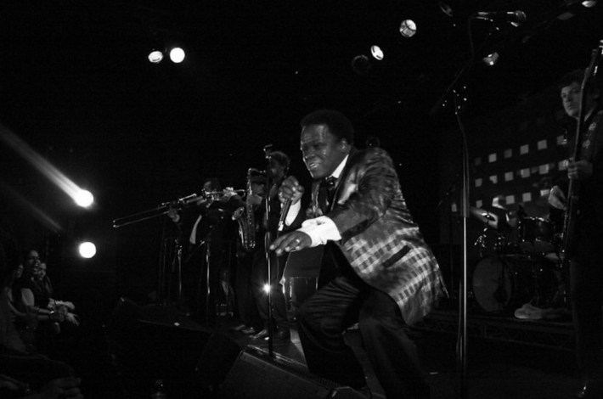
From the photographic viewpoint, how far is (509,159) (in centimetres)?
1034

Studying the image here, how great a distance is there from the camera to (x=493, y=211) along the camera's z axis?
982cm

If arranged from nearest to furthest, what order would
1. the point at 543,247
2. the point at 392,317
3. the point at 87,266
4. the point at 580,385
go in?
the point at 392,317 < the point at 580,385 < the point at 543,247 < the point at 87,266

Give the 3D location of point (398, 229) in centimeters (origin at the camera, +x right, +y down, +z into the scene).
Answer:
(54, 17, 281)

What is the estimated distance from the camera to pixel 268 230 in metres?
4.01

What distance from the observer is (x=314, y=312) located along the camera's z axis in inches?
117

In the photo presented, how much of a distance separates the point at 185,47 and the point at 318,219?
7.81 metres

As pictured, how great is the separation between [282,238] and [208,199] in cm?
566

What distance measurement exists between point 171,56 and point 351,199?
742 centimetres

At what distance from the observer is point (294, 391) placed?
222 cm

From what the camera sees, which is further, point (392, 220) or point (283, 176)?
point (283, 176)

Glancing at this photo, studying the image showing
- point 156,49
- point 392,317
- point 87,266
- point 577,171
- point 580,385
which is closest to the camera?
point 392,317

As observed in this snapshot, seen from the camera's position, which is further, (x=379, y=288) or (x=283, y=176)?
(x=283, y=176)

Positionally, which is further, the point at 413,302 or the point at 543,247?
the point at 543,247

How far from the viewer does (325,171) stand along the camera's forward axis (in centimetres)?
311

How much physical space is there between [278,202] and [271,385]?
3863mm

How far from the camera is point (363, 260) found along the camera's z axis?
2.68 meters

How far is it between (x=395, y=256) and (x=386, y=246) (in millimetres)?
73

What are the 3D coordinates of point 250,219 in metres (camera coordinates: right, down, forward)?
(-0.62, 0.24, 6.20)

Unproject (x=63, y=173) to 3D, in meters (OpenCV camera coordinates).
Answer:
(-5.39, -0.59, 11.47)

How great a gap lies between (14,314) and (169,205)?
3755 mm

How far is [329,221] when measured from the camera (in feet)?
8.23

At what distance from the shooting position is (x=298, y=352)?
5.12 metres
